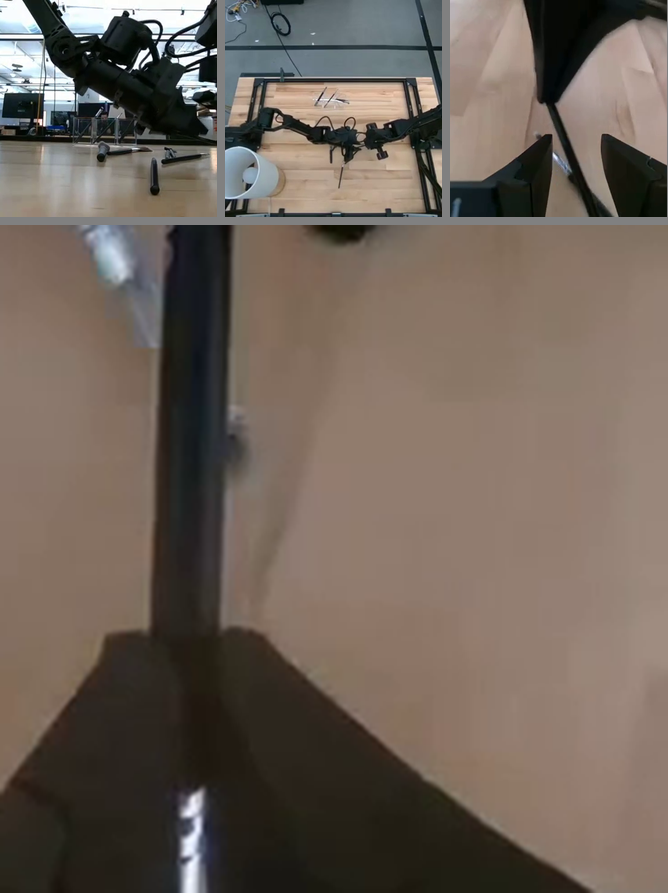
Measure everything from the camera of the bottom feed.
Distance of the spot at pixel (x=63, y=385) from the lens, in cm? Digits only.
12.3

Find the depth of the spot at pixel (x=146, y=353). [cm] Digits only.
12.6

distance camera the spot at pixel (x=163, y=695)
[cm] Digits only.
8.9

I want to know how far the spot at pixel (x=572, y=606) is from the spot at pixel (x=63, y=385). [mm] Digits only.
63

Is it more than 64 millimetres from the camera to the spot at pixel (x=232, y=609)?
yes

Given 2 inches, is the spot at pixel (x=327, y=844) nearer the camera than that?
no

